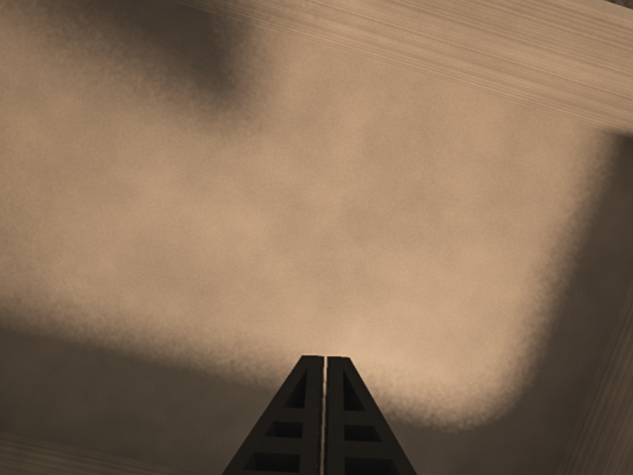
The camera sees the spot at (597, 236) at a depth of 19.1 cm.
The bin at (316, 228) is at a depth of 18.6 cm.
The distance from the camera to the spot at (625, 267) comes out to 19.3 cm.
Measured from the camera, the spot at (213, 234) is 18.4 cm away.
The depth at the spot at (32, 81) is 17.2 cm.
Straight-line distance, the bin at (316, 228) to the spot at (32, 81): 13.5 cm.
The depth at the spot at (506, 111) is 18.0 cm.
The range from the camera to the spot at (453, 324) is 19.5 cm.
